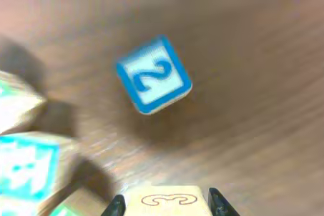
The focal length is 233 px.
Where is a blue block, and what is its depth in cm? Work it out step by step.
Location: (153, 74)
Endpoints: (138, 50), (169, 105)
Span in the image = sqrt((169 - 138)^2 + (105 - 50)^2) = 63 px
Real span ≈ 3.2 cm
Depth = focal length * real span / span in the image = 233 * 3.2 / 63 = 11.8 cm
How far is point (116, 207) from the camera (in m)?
0.081
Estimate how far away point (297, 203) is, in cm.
14.7
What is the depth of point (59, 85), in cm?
14.9
